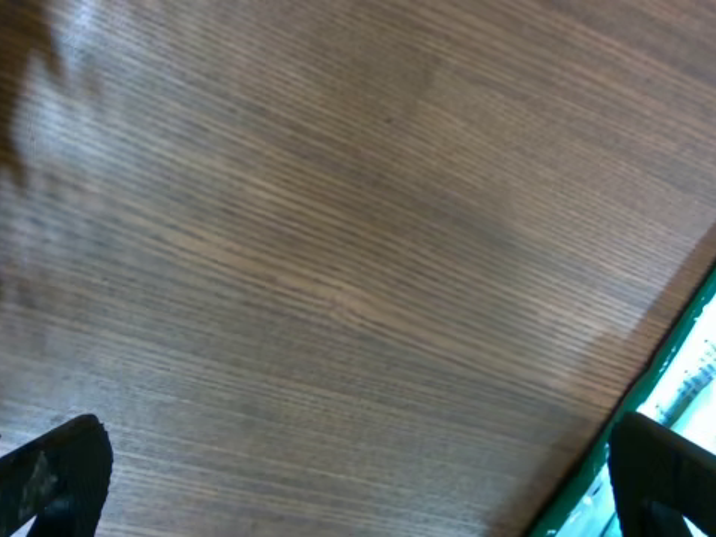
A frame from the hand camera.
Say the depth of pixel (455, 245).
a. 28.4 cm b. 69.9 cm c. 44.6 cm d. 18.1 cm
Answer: d
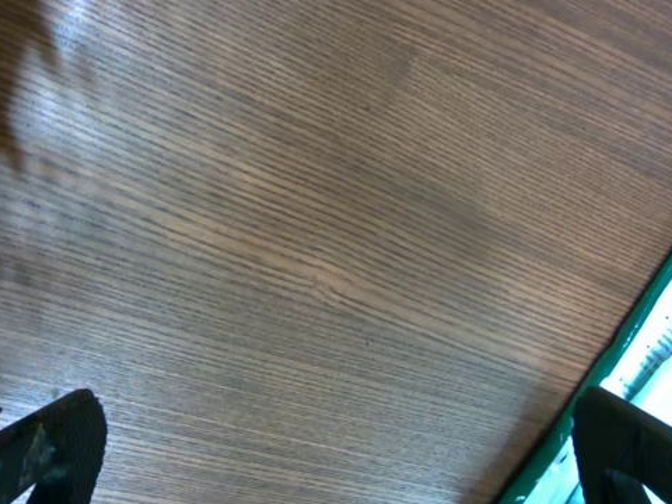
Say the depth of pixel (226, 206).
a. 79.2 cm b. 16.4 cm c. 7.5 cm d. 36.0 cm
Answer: b
